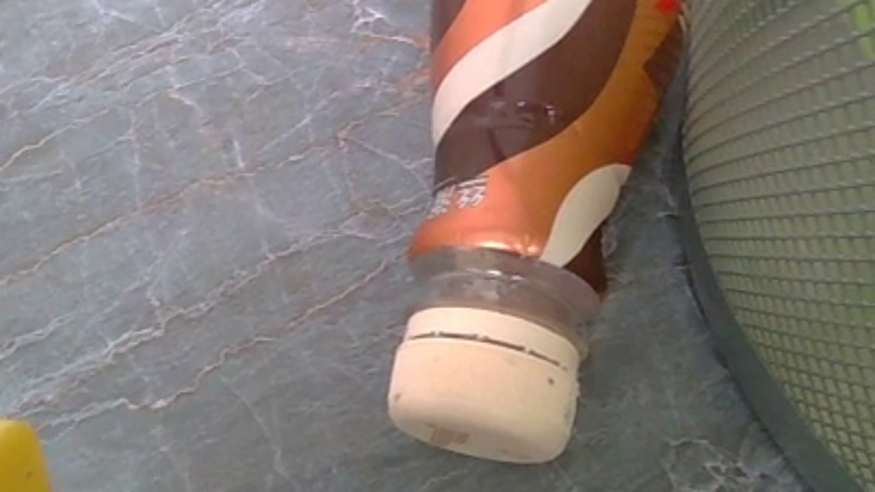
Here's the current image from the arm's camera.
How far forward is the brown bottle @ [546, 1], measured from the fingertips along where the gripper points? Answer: roughly 8.9 centimeters
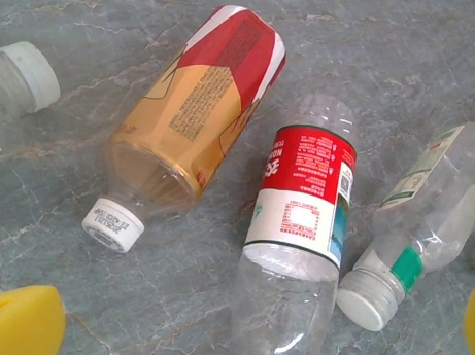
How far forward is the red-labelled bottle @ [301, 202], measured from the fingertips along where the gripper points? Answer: roughly 14.9 centimeters
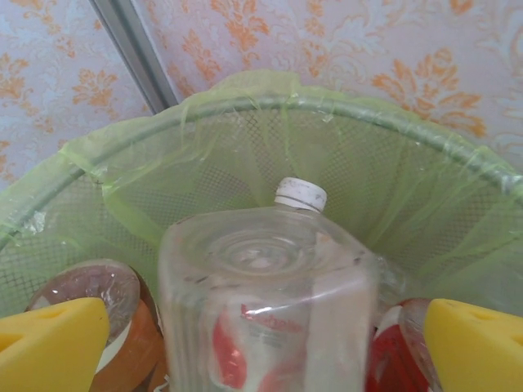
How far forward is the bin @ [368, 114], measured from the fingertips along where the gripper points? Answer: roughly 8.8 centimeters
